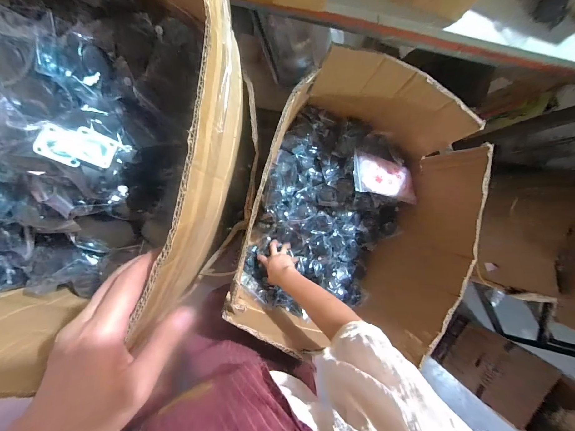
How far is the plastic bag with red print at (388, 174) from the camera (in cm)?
67.3
